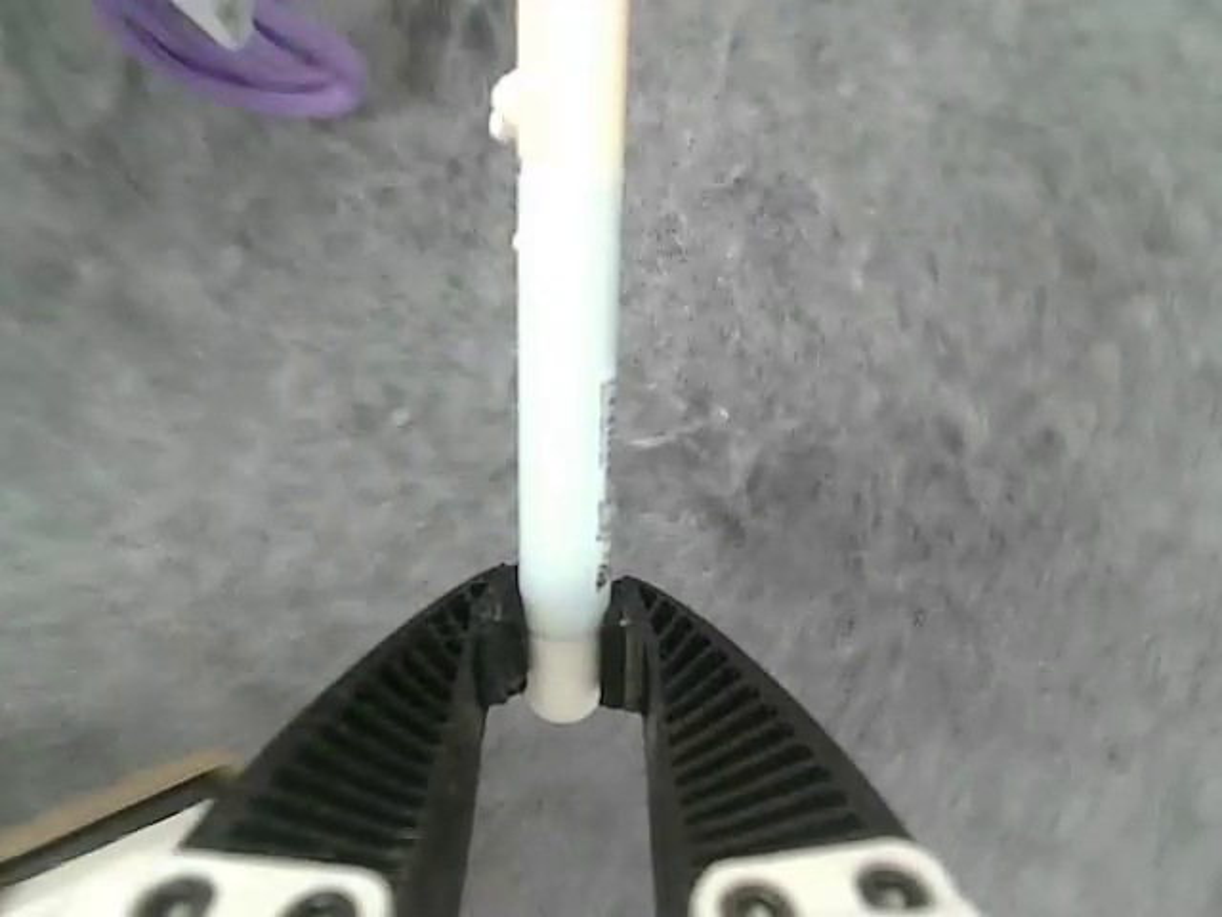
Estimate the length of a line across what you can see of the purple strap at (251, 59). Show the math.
Real span ≈ 4.9 cm
Edges: (136, 59), (359, 59)
Span in the image = 359 − 136 = 223 px
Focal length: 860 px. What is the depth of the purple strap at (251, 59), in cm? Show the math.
Distance from the camera = focal length × real span / span in the image = 860 × 4.9 / 223 = 18.9 cm
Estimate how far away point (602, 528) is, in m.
0.122
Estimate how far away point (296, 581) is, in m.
0.219
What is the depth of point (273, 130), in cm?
20.4
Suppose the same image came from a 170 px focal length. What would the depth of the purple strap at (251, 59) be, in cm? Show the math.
Distance from the camera = focal length × real span / span in the image = 170 × 4.9 / 223 = 3.7 cm
